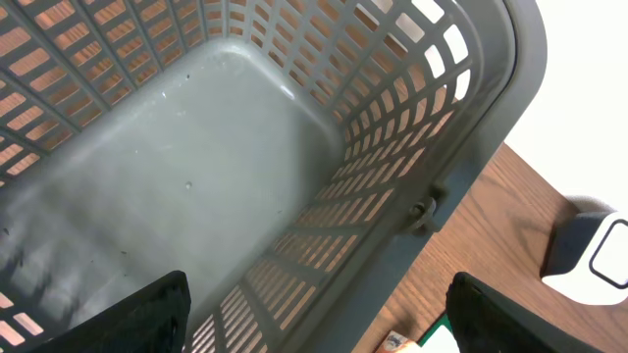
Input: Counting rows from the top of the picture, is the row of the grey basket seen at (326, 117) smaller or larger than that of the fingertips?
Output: smaller
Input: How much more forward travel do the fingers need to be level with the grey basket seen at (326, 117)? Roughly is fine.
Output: 338 mm
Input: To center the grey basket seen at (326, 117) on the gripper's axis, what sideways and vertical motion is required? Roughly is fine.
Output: right by 12 mm; down by 40 mm
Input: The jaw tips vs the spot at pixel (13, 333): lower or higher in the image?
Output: higher
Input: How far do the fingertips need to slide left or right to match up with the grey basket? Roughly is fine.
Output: right by 12 mm
